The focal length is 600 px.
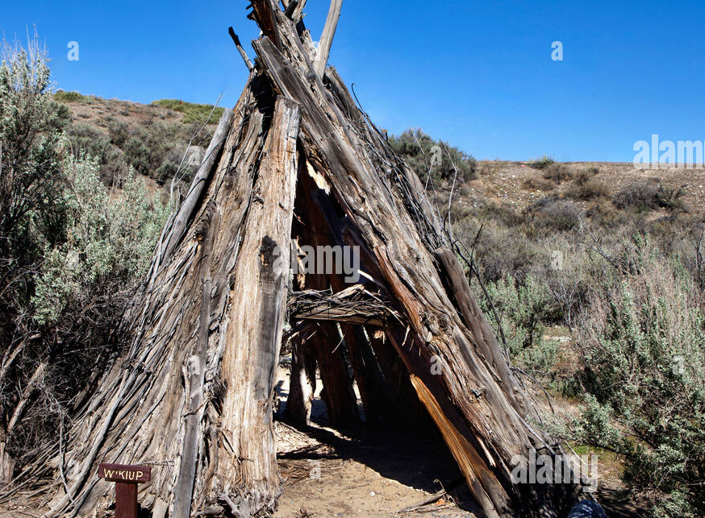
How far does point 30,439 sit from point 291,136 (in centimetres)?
374

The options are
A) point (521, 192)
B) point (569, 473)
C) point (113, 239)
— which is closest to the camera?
point (569, 473)

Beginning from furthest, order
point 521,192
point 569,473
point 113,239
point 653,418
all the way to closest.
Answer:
1. point 521,192
2. point 113,239
3. point 569,473
4. point 653,418

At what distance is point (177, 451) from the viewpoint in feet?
14.7

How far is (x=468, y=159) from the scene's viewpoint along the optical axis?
87.0 ft

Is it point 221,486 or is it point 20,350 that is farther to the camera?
point 20,350

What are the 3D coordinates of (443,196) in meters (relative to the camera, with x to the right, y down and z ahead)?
(3.09, -2.14, 21.08)

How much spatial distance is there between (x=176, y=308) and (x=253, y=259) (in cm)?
88

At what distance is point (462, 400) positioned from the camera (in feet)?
16.1

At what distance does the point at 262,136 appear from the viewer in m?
5.72

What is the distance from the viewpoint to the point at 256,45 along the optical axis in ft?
17.7

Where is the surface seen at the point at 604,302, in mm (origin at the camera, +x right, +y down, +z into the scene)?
(3598, 637, 8824)

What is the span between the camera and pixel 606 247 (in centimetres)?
1395

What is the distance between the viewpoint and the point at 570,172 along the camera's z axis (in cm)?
2687

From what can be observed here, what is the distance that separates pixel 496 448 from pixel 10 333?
4751 millimetres

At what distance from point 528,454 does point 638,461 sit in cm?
95

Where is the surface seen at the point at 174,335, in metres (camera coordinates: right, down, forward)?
(-1.55, 0.67, 5.12)

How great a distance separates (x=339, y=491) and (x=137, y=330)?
2565 mm

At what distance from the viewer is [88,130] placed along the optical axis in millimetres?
21392

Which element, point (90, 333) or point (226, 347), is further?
point (90, 333)

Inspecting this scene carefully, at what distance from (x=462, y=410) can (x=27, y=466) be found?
4.01 metres

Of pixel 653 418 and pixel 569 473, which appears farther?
pixel 569 473

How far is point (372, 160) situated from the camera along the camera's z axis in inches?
229
